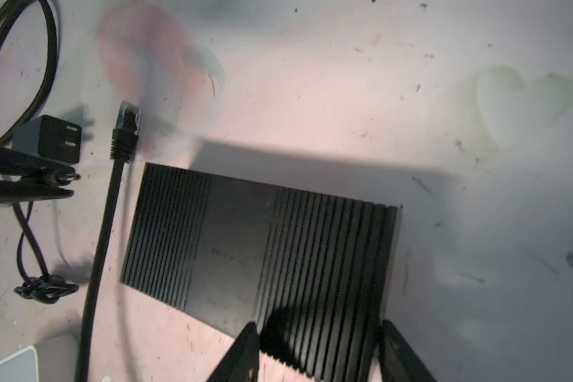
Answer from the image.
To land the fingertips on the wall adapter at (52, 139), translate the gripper 21.9 centimeters to the left, 4.0 centimeters up and 14.0 centimeters forward.
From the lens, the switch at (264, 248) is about 10.0 centimeters away.
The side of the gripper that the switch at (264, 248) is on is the left.
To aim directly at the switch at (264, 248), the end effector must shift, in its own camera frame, up.
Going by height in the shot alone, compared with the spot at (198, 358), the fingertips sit higher.
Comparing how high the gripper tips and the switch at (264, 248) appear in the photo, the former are lower.
